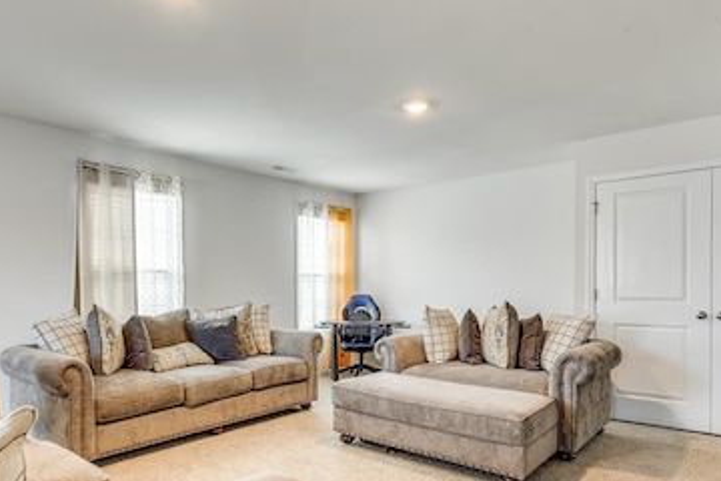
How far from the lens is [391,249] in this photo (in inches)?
244

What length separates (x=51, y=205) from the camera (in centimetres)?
344

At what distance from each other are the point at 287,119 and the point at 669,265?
297cm

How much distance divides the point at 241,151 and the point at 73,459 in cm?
317

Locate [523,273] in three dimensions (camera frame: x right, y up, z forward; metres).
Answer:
(1.53, -0.36, 5.22)

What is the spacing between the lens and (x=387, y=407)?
303 cm

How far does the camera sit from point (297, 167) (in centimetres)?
497

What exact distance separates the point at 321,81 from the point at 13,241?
2.40m

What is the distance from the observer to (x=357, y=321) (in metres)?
5.61

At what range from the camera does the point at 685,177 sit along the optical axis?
4034 millimetres

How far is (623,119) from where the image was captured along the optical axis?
13.0 ft

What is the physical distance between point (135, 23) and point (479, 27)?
61.1 inches

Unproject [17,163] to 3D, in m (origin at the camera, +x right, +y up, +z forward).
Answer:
(-2.46, 0.55, 3.27)

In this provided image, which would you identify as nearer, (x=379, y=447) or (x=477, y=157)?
(x=379, y=447)

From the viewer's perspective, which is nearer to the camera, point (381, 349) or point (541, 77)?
point (541, 77)

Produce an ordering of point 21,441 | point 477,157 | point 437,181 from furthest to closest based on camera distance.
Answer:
point 437,181 → point 477,157 → point 21,441

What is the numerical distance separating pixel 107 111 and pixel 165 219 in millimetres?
1234

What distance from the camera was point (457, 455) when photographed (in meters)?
2.78

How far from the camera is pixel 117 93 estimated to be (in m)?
2.93

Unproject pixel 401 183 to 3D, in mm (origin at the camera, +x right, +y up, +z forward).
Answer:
(399, 622, 5940)

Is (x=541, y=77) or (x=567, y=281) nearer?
(x=541, y=77)

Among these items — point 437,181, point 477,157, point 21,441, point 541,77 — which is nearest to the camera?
point 21,441

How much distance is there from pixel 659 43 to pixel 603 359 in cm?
183
